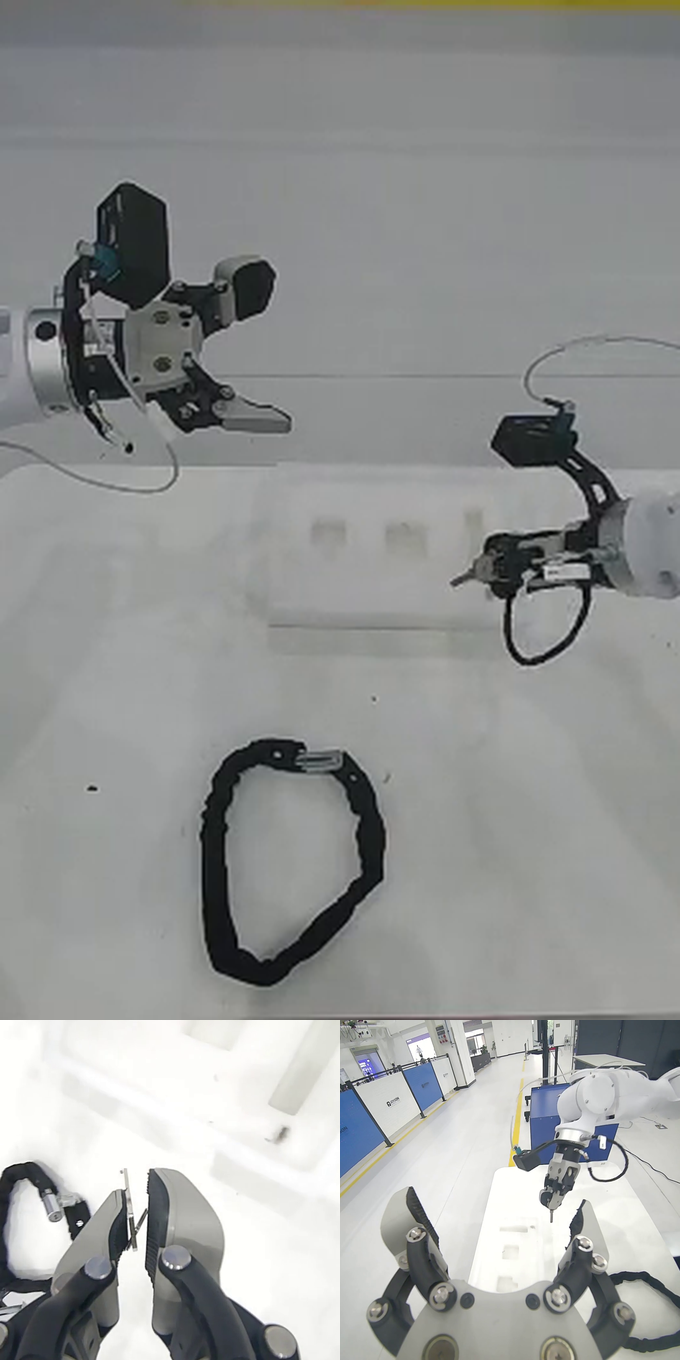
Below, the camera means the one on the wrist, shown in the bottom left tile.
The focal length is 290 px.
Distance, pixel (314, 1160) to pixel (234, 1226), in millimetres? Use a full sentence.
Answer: From pixel (314, 1160) to pixel (234, 1226) it is 109 millimetres.
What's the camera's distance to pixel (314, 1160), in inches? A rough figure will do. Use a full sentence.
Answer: Measured from the camera, pixel (314, 1160) is 9 inches away.
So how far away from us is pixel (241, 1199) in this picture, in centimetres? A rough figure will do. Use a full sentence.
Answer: In camera coordinates, pixel (241, 1199) has a depth of 30 centimetres.
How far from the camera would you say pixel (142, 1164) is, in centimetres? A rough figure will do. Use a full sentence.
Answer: The z-distance from the camera to pixel (142, 1164) is 33 centimetres.
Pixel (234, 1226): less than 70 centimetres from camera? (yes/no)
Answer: Yes
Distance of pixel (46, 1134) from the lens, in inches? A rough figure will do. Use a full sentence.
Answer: The range from the camera to pixel (46, 1134) is 15 inches.
